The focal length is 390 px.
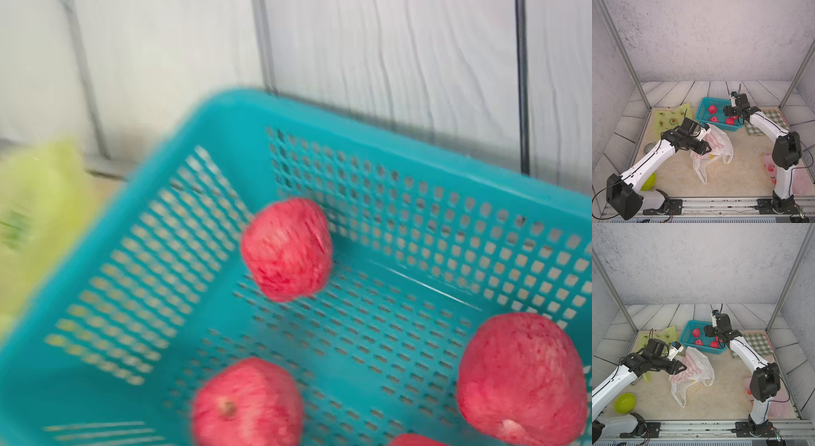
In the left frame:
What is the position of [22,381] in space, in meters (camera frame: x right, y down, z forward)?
(-0.160, 0.089, 0.243)

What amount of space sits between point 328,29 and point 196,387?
0.26 m

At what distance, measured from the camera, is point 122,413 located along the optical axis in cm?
27.7

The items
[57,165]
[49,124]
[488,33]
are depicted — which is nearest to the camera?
[488,33]

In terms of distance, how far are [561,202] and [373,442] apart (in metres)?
0.19

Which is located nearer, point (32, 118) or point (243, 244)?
point (243, 244)

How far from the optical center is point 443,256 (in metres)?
0.28

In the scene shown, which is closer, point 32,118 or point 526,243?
point 526,243

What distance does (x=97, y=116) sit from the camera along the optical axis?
0.45 m

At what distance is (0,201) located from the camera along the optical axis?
1.216 feet

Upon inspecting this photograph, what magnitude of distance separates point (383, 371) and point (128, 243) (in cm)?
20.0

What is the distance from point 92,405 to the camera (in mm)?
266

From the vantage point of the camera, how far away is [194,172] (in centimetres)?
32.0

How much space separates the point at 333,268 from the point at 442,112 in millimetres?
139

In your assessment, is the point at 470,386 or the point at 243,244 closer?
the point at 470,386

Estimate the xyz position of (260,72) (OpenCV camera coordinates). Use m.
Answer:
(-0.024, -0.105, 0.332)

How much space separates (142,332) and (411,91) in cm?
25.6

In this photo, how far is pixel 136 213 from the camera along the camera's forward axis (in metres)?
0.29

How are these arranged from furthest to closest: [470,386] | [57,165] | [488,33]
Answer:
[57,165]
[488,33]
[470,386]

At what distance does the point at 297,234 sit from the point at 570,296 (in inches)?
7.41

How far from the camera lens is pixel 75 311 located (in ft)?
0.88

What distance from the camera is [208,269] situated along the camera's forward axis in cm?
34.1

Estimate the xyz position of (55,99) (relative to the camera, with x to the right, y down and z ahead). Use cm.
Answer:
(-23.8, -11.0, 45.3)
